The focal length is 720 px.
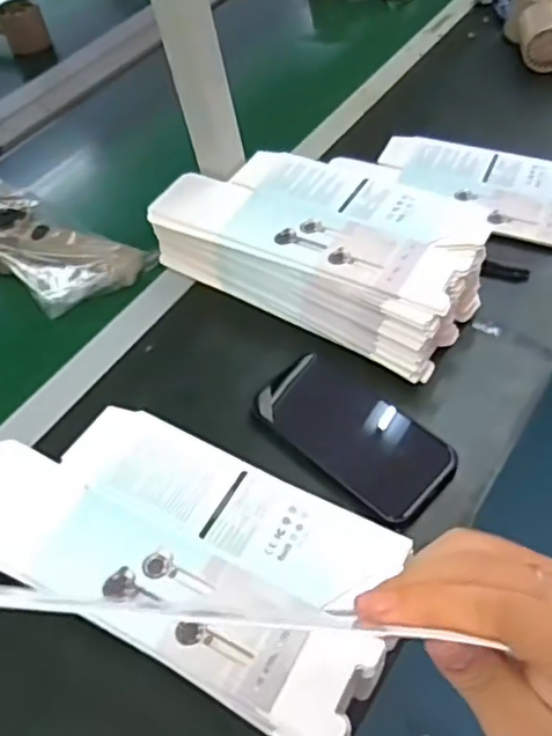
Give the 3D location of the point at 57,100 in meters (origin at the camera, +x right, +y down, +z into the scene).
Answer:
(-0.269, -0.331, 0.899)

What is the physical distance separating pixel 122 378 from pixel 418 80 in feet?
1.654

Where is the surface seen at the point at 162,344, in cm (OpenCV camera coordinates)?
(-9.3, -2.0, 60.3)

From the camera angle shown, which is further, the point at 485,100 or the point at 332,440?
the point at 485,100

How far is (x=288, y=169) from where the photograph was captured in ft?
2.066

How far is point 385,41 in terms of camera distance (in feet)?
3.074

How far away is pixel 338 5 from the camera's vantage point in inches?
39.73

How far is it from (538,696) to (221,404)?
1.135 ft

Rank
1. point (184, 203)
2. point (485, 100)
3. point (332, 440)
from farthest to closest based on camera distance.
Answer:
1. point (485, 100)
2. point (184, 203)
3. point (332, 440)

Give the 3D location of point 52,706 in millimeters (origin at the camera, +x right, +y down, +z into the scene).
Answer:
(-127, 193, 424)

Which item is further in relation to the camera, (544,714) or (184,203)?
(184,203)

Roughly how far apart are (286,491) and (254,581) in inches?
2.27

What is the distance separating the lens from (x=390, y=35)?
942 millimetres

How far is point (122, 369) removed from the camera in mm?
586

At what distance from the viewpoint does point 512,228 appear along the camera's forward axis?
63.0 centimetres

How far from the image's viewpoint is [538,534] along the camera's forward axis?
1.320 m

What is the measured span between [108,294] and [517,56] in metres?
0.561

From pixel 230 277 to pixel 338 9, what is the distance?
59.7cm

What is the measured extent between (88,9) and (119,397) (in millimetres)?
1038

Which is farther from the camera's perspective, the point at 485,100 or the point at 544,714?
the point at 485,100

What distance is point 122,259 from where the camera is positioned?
0.658 metres

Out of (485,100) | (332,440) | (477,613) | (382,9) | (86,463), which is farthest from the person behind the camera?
(382,9)

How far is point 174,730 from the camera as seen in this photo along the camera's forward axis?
16.45 inches
